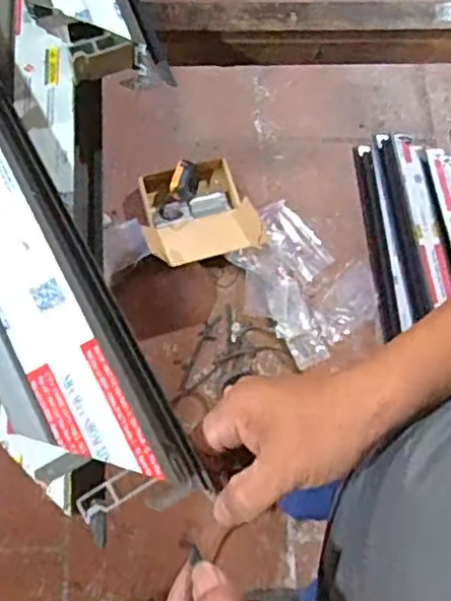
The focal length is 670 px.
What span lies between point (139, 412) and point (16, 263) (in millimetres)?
121

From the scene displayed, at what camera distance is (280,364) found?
136.4cm

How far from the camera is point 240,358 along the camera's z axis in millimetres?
1358

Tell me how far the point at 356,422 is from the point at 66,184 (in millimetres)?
255

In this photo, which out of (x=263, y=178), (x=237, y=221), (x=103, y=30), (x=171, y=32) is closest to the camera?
(x=103, y=30)

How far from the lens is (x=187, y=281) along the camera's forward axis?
137.1cm

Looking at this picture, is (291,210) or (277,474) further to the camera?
(291,210)

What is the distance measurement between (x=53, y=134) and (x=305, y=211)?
1010 mm

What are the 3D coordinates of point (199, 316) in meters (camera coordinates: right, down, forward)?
(-0.053, 0.027, 1.365)

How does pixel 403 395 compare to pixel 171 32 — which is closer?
pixel 403 395

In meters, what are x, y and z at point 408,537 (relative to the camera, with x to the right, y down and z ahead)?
(0.093, 0.118, 0.376)

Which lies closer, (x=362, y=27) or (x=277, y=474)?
(x=277, y=474)

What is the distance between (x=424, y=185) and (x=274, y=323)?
42.5cm

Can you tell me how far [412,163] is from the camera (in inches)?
55.52

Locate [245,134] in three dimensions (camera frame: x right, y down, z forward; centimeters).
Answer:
(4.5, -37.1, 146.0)

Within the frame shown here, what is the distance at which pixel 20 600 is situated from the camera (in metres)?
1.22

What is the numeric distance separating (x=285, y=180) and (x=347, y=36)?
86.2cm

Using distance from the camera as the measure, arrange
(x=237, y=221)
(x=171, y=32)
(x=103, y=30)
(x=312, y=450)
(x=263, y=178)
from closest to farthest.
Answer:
(x=312, y=450) → (x=103, y=30) → (x=171, y=32) → (x=237, y=221) → (x=263, y=178)

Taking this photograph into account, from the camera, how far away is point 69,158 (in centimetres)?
48.8

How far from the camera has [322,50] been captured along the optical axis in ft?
1.99

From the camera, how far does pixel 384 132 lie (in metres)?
1.49

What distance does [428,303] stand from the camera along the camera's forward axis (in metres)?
1.39

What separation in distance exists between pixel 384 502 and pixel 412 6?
43.9 cm
